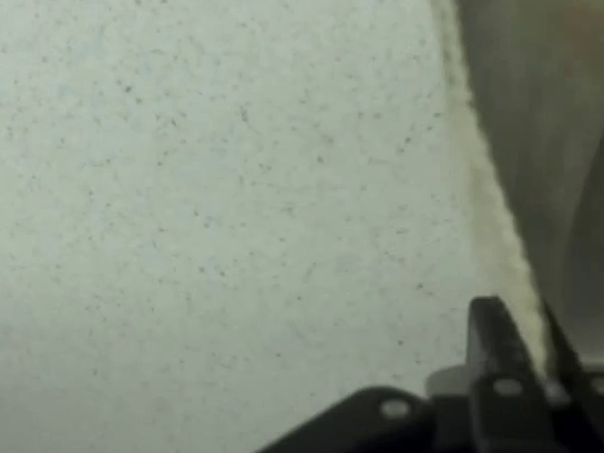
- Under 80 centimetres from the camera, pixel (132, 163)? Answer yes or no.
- yes
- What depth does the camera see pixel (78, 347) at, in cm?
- 41.0 centimetres
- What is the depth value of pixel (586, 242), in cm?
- 26.5 centimetres
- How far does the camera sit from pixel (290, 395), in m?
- 0.372 metres
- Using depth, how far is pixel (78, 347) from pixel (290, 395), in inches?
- 4.5 inches
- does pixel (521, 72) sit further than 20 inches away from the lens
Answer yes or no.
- no
